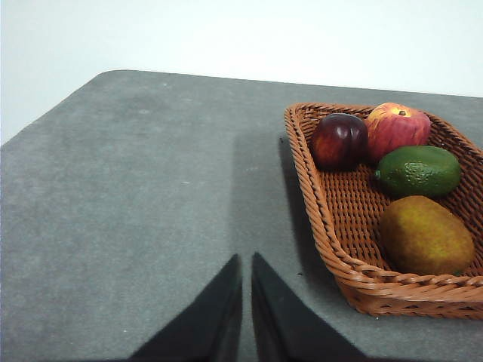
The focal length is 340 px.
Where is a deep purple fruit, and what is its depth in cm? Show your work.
Pixel: (340, 141)
Edge pixels: (339, 113), (339, 170)
Apparent span = 170 - 113 = 57 px
True span ≈ 6.3 cm
Distance = focal length · true span / apparent span = 340 · 6.3 / 57 = 37.6 cm
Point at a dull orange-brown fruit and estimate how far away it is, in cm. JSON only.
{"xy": [426, 234], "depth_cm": 24.6}
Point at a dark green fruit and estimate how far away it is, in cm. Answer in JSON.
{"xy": [418, 171], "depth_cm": 32.8}
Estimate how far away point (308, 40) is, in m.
0.67
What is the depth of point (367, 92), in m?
0.71
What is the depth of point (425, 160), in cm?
33.1
